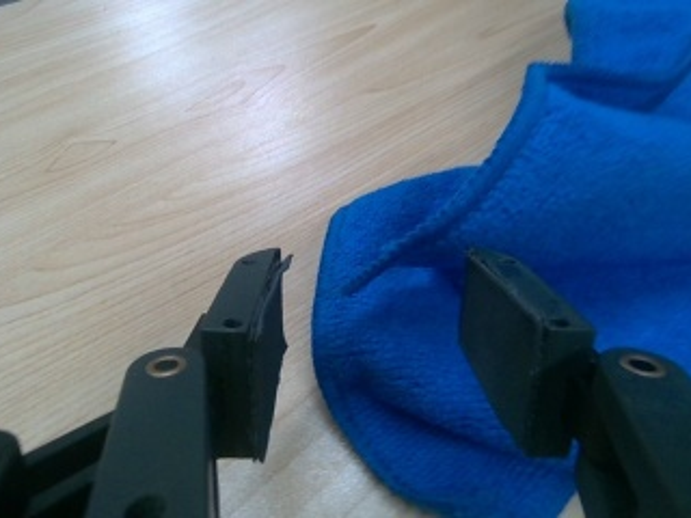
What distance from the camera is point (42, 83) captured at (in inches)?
9.45

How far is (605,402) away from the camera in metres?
0.064

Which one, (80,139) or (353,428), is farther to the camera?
(80,139)

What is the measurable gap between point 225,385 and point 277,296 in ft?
0.072

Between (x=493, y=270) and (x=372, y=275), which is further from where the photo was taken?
(x=372, y=275)

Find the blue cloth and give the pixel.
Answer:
(612, 216)

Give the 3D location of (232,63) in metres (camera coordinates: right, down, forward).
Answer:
(-0.063, -0.108, 0.256)

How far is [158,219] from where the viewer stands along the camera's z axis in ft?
0.591

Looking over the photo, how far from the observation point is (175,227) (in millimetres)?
178

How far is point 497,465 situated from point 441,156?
0.131 meters

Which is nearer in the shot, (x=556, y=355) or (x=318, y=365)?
(x=556, y=355)

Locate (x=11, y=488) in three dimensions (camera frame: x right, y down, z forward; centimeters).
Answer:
(-3.8, 2.6, 5.1)

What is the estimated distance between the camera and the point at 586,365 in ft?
0.242

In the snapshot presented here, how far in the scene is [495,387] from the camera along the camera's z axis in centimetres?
8.8

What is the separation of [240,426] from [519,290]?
0.053 meters

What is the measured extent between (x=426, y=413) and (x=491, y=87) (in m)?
0.184

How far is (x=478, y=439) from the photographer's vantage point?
4.94 inches

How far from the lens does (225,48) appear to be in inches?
10.46
